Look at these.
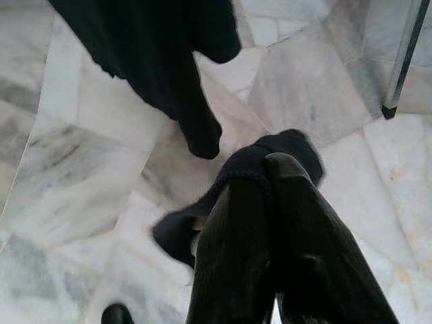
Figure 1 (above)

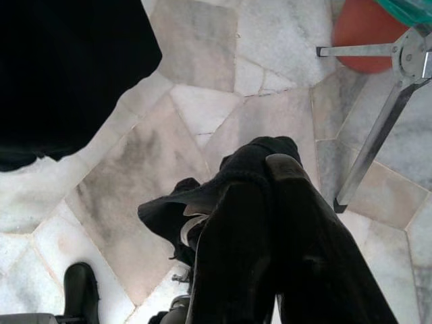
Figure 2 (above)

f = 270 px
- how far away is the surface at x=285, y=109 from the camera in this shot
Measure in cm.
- 70.3 centimeters
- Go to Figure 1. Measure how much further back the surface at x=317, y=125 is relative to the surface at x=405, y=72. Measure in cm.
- 10.4 centimeters
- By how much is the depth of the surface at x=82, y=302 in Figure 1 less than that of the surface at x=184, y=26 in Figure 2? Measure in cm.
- 10.5 centimeters
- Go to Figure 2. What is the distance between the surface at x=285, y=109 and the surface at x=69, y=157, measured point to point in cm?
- 56.3 centimeters
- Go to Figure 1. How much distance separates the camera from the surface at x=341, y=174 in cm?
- 67.6 centimeters
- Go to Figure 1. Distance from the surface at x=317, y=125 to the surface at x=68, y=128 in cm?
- 67.7 centimeters
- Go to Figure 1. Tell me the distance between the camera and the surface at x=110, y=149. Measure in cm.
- 73.1 centimeters
